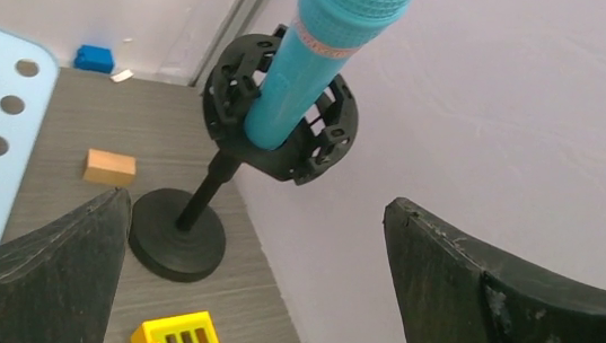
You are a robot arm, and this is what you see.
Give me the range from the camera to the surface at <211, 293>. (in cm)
Around 49.8 centimeters
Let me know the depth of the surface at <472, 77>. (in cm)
Around 43.9 centimeters
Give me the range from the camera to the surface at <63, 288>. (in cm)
Around 9.9 centimeters
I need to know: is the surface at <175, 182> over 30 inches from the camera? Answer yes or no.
No
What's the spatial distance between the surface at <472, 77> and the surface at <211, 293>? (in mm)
Around 325 millimeters
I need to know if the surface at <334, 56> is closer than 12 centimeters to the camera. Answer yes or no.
No
